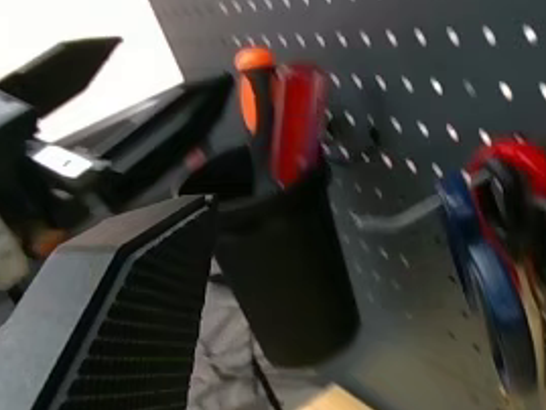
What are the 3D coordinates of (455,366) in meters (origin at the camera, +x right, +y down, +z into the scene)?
(0.112, 0.099, 0.489)

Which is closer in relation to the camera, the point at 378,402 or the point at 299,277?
the point at 299,277

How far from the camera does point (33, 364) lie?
7.0 cm

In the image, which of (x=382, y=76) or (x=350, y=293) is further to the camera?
(x=350, y=293)

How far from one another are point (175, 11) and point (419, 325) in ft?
0.966

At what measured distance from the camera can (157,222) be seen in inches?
3.60

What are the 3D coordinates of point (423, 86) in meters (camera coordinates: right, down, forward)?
(0.067, -0.053, 0.350)

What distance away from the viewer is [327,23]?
402 millimetres

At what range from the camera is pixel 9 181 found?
32.0cm

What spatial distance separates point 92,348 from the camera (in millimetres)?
72

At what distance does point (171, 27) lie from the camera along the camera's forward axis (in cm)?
63.7

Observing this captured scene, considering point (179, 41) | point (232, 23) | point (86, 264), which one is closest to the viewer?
point (86, 264)

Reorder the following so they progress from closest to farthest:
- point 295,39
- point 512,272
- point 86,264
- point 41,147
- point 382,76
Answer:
point 86,264 → point 512,272 → point 41,147 → point 382,76 → point 295,39

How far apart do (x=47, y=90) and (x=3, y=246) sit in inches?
2.93

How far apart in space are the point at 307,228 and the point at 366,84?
3.08 inches

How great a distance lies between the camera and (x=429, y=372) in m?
0.532

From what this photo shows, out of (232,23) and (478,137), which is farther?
(232,23)

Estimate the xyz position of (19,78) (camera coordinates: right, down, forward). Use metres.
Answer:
(-0.103, -0.053, 0.348)

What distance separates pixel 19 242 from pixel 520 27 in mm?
204

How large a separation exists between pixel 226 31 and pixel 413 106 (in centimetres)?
20.6

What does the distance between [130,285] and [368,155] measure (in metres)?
0.361

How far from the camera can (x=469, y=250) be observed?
0.974ft

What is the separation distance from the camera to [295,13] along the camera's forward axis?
431 mm
